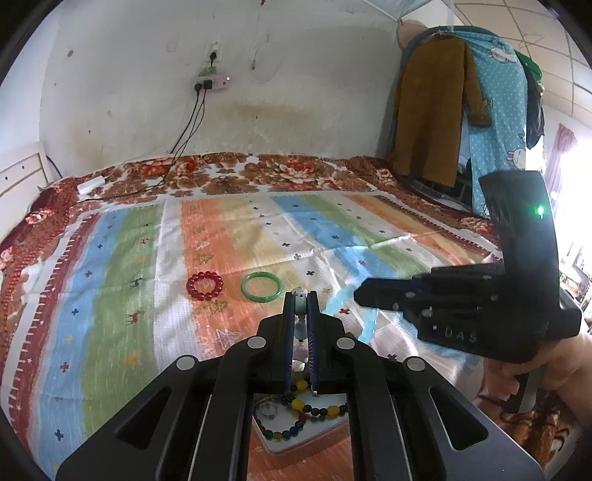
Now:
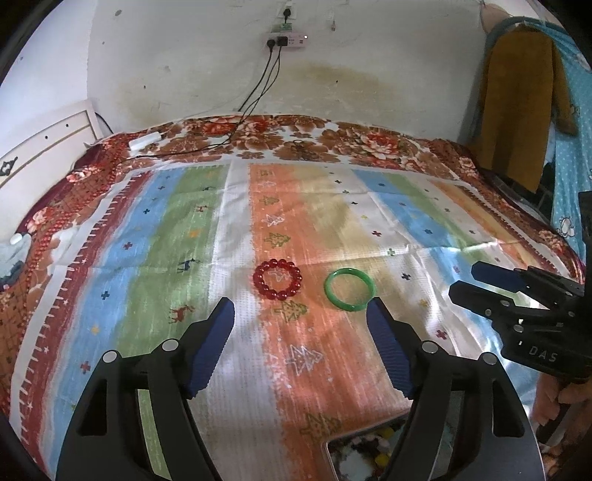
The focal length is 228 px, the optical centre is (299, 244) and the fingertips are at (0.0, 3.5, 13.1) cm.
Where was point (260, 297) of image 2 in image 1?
[192, 300]
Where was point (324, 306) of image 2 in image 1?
[241, 301]
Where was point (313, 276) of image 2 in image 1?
[232, 281]
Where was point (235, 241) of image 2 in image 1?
[171, 262]
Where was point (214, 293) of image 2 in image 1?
[158, 300]
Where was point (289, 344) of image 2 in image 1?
[215, 329]
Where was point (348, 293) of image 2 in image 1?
[261, 290]
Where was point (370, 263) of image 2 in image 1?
[278, 267]
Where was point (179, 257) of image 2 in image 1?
[130, 277]
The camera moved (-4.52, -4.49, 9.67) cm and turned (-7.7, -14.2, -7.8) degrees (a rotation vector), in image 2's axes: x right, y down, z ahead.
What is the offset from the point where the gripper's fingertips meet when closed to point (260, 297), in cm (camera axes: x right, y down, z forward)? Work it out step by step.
In image 1: (192, 300)
Lens distortion: too large to triangulate
Estimated depth ≈ 28.7 cm
Right of the camera ≈ -5.1 cm
Down from the camera ≈ 6.9 cm
Offset = (right, down, depth) − fingertips = (-5.1, 6.9, 28.7) − (0.0, 3.5, 13.1) = (-5.1, 3.4, 15.6) cm
Between the fingers? no
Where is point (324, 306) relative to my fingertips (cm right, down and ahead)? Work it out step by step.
In image 1: (241, 301)
Lens distortion: small
Corrected for the turn = (241, 301) rotated by (7.7, 14.2, 7.8) degrees = (295, 264)
Shift in y = 264 − 306 = -42 px
Pixels from centre = 264 − 244 = 20 px
Depth = (focal length × move down − pixels from centre × move ahead) / shift = (228 × (-4.49) − 20 × 9.67) / (-42) = (-1023.72 − 193.4) / (-42) = -1217.12 / (-42) = 29.0 cm
Right of the camera ≈ 3.2 cm
Down from the camera ≈ 8.2 cm
Offset = (right, down, depth) − fingertips = (3.2, 8.2, 29.0) − (0.0, 3.5, 13.1) = (3.2, 4.7, 15.9) cm
Between the fingers? no
